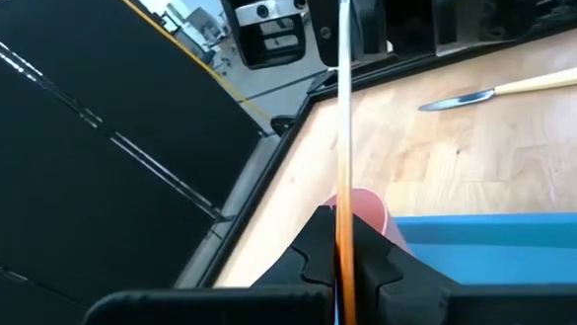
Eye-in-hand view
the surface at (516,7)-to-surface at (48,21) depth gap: 1680 mm
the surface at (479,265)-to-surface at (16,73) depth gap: 1397 mm
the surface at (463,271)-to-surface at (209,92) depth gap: 2158 mm
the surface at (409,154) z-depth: 432 mm
